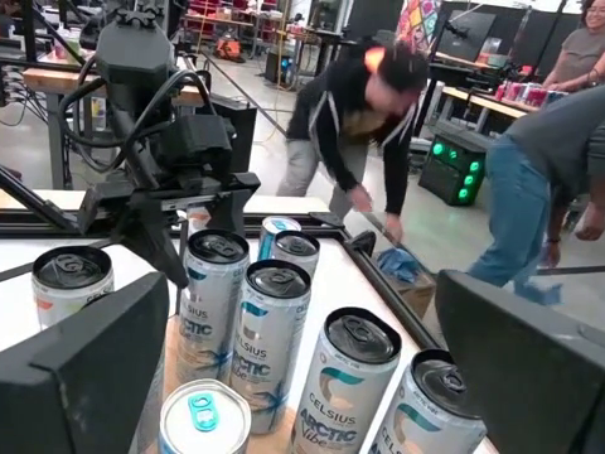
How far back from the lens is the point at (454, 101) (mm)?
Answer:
Approx. 3772 mm.
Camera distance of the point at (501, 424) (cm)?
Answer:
Approx. 8.7 cm.
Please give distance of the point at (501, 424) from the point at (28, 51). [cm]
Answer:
Approx. 202.0 cm.
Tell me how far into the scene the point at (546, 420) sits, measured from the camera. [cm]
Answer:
Approx. 7.6 cm.
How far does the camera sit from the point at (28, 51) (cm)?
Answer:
Approx. 155.6 cm.
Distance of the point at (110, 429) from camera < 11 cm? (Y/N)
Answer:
Y.
